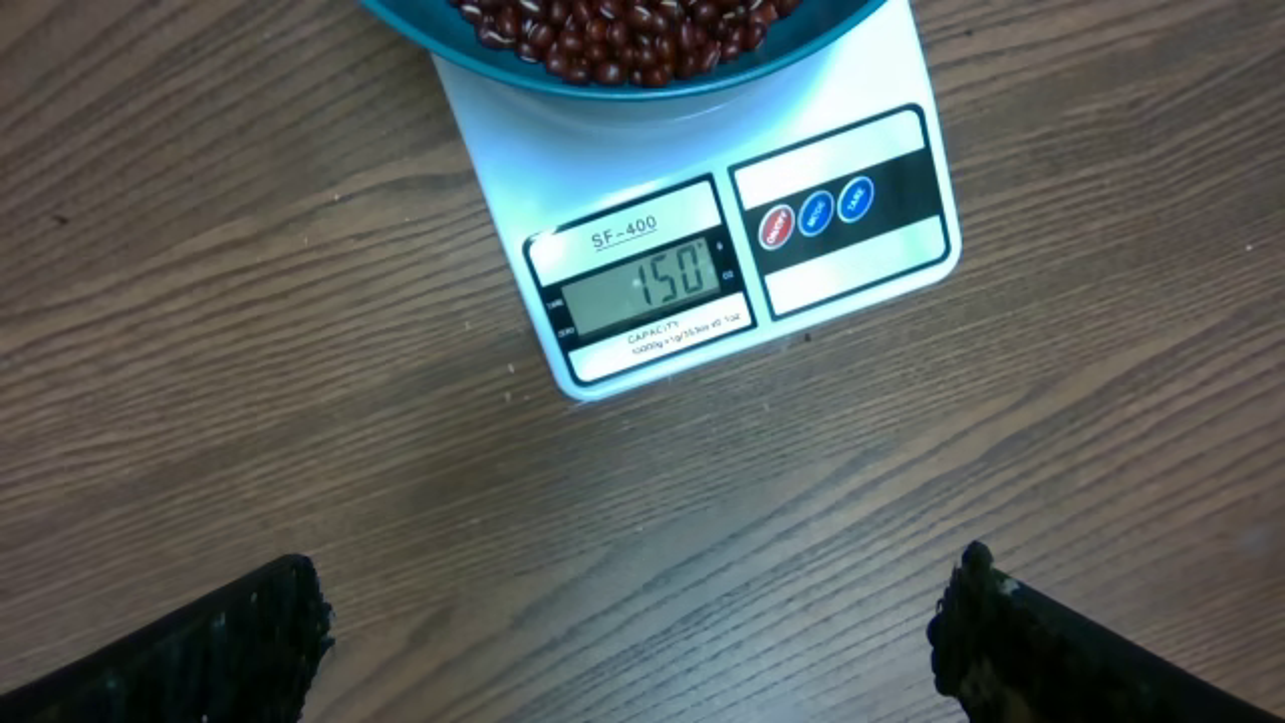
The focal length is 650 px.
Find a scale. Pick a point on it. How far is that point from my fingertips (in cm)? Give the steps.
Where the fingertips would meet: at (639, 593), depth ≈ 9.5 cm
Scale: at (525, 163), depth ≈ 21.5 cm
Forward = object depth − fingertip depth = 21.5 − 9.5 = 12.0 cm
Right of the fingertips ≈ -3.9 cm
Down from the fingertips ≈ -9.9 cm
Straight-line distance = √(forward² + right² + down²) = √(12.0² + (-3.9)² + (-9.9)²) = 16.0 cm
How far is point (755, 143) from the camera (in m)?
0.22
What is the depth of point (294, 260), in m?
0.24
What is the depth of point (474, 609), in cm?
26.2
